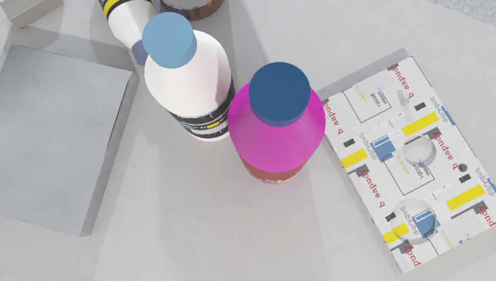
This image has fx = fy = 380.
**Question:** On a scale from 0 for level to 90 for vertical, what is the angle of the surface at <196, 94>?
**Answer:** approx. 63 deg

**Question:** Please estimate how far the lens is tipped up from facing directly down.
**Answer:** approx. 11 deg

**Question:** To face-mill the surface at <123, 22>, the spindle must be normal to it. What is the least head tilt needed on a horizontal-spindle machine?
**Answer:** approx. 58 deg

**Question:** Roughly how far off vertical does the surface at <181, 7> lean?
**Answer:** approx. 0 deg

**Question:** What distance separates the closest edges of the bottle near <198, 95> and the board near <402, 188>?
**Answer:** approx. 3 inches

